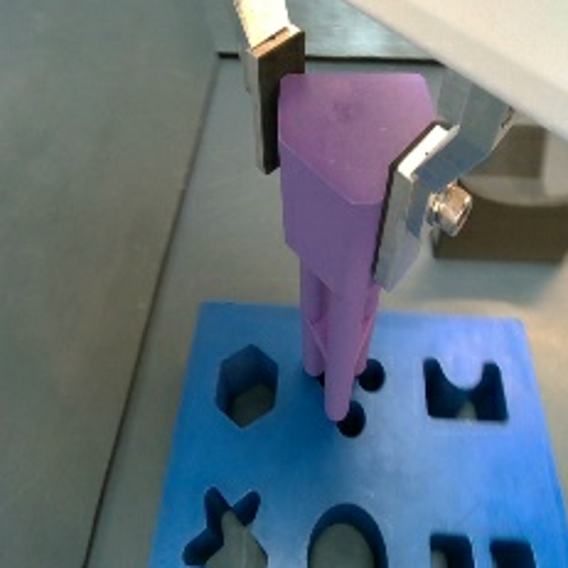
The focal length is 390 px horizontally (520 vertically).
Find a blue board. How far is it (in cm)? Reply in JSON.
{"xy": [416, 478], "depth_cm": 22.2}
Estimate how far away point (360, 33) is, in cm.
50.1
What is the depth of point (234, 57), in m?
0.497
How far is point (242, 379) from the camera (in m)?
0.282
